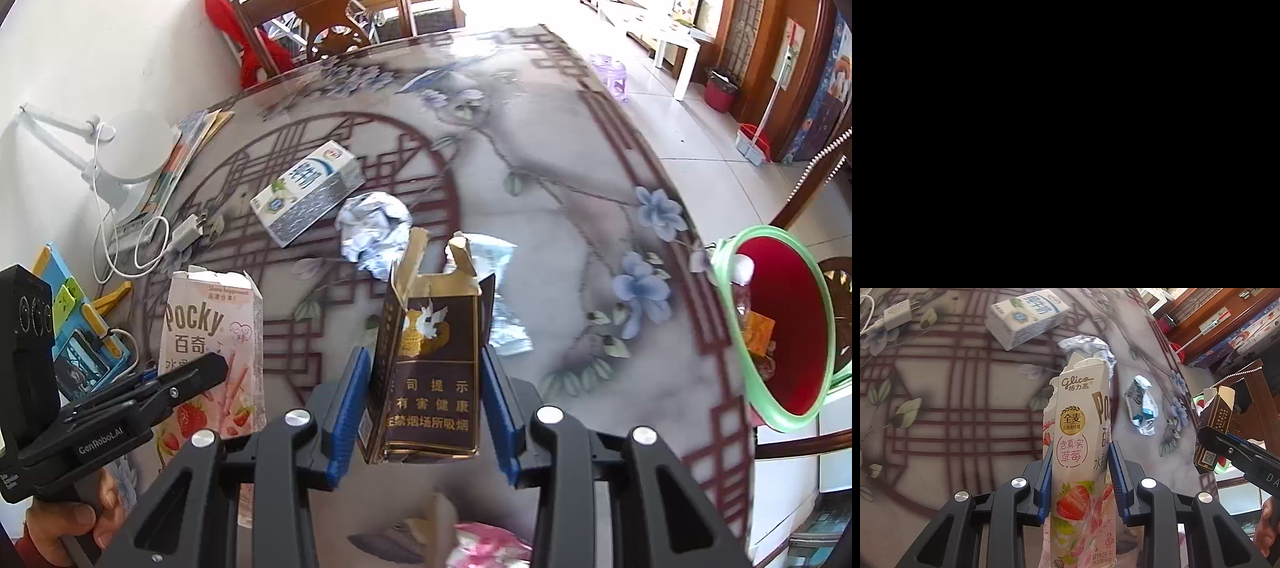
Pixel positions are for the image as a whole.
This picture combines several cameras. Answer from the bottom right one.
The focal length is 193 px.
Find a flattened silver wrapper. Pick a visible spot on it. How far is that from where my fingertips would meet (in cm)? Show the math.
Where the fingertips would meet: at (1083, 450), depth: about 13.1 cm
Flattened silver wrapper: at (1141, 408), depth: about 25.9 cm
Ahead = object depth - fingertip depth = 25.9 - 13.1 = 12.8 cm
Right of the fingertips: about 8.1 cm
Down from the fingertips: about -2.3 cm
Total distance = sqrt(ahead^2 + right^2 + down^2) = sqrt(12.8^2 + 8.1^2 + (-2.3)^2) = 15.3 cm
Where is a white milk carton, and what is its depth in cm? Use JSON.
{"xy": [1026, 318], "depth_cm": 21.0}
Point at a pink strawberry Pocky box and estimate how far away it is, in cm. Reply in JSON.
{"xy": [1072, 427], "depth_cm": 8.9}
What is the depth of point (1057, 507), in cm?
8.1
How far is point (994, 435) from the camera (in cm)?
17.6
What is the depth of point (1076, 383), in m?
0.095
